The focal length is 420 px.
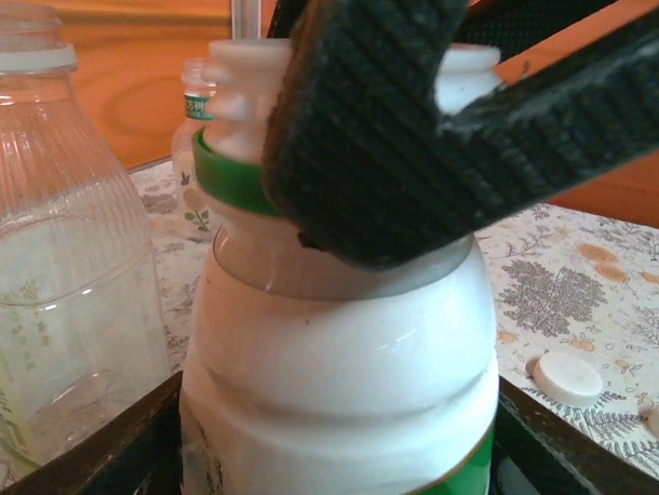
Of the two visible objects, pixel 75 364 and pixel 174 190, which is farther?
pixel 174 190

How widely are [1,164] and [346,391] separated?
11.5 cm

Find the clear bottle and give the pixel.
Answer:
(55, 258)

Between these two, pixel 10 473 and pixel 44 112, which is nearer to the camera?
pixel 44 112

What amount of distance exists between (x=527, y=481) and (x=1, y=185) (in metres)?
0.140

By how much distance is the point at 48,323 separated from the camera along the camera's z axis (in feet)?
0.432

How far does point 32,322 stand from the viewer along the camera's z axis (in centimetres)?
12.9

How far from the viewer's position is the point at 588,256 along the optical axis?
44.2 cm

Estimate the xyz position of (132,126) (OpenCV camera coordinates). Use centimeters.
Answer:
(-28.1, -17.1, 59.4)

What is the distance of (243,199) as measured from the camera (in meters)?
0.052

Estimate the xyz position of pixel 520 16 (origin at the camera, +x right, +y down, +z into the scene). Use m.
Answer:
(0.036, -0.044, 0.080)

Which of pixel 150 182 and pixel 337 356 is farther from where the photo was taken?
pixel 150 182

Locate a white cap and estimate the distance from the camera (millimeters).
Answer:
(568, 377), 270 millimeters

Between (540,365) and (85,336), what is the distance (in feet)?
0.874

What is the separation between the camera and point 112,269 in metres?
0.143

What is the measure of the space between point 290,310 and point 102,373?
0.134 m

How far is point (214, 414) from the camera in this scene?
0.203 ft

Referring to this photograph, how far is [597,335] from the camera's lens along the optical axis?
32.8 centimetres

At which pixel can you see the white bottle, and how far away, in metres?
(336,388), 0.054 metres

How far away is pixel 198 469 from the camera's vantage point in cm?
6.8
